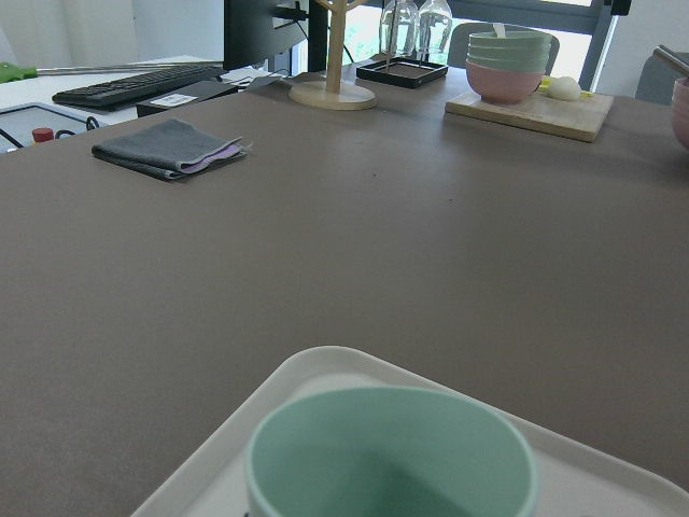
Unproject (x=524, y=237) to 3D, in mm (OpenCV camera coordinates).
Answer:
(165, -22, 461)

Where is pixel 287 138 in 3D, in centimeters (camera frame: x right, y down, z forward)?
(-7.4, -15.9, 64.7)

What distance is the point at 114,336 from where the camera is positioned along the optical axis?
0.994ft

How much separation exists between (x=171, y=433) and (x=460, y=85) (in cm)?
95.6

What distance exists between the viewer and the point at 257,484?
150 millimetres

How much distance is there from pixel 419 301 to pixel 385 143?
0.355 meters

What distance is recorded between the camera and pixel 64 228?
407 millimetres

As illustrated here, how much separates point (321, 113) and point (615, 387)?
584 millimetres

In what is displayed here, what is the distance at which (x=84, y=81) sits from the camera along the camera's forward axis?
47.97 inches

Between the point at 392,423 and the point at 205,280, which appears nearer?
the point at 392,423

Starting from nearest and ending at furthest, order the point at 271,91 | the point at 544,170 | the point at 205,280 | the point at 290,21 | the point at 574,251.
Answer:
the point at 205,280
the point at 574,251
the point at 544,170
the point at 271,91
the point at 290,21

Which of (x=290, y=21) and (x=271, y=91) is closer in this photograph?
(x=271, y=91)

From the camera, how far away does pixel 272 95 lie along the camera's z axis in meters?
0.833

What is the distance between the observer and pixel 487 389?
11.40 inches

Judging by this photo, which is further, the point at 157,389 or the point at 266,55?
the point at 266,55

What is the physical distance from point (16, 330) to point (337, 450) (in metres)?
0.233

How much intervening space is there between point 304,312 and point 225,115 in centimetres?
46.4

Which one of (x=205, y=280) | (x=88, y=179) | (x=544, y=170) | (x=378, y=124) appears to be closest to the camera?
(x=205, y=280)

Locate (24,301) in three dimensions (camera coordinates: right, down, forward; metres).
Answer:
(-0.208, 0.026, 0.324)

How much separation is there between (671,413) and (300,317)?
0.743 feet

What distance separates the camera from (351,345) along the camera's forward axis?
314 millimetres

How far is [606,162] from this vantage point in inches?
26.43

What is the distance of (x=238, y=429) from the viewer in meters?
0.242
